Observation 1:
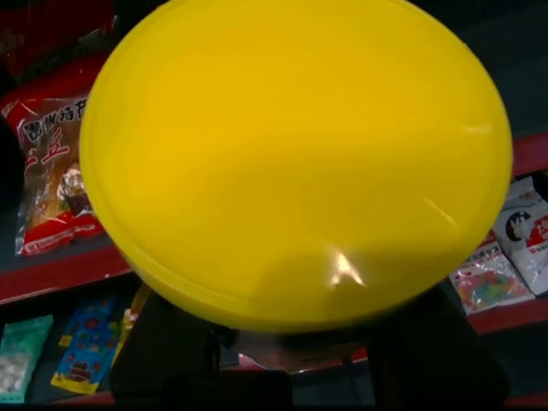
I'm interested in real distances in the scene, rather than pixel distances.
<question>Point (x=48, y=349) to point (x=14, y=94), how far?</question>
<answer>64 cm.</answer>
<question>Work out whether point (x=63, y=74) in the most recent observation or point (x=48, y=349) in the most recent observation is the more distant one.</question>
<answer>Point (x=48, y=349) in the most recent observation.</answer>
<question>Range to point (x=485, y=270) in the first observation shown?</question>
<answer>73 cm.</answer>
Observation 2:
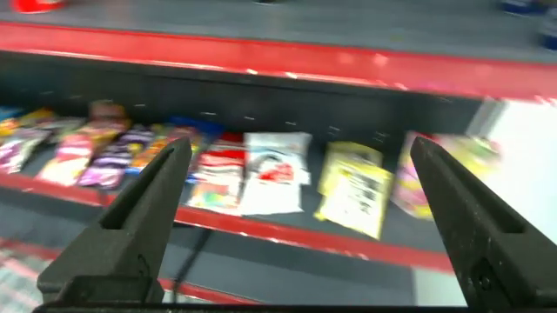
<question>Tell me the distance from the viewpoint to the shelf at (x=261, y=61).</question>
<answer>37 cm.</answer>
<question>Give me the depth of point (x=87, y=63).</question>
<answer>82 cm.</answer>
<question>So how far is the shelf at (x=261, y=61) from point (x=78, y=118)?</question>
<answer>86 cm.</answer>
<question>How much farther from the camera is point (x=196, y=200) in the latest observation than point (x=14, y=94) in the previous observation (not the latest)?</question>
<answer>16 cm.</answer>
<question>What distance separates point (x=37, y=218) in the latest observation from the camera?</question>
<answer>111 cm.</answer>
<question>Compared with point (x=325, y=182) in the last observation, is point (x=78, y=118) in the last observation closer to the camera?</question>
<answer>No.</answer>
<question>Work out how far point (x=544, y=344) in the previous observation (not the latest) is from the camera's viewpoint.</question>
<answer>100 cm.</answer>
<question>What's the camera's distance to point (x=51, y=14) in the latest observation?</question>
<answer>46 cm.</answer>
